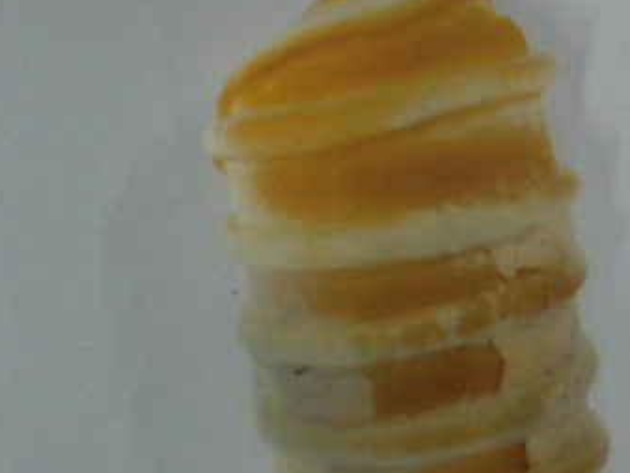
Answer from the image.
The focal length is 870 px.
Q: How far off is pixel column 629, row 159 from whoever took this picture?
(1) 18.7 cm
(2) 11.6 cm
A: (1)
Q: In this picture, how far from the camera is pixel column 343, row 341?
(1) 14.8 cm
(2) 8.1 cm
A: (1)
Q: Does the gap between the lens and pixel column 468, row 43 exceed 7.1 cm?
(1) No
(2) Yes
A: (2)
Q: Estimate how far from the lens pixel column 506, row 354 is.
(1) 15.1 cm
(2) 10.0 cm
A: (1)
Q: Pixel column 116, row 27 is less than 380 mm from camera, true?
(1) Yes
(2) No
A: (1)
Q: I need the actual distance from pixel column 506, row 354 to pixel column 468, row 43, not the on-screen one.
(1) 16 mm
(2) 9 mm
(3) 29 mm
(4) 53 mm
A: (4)
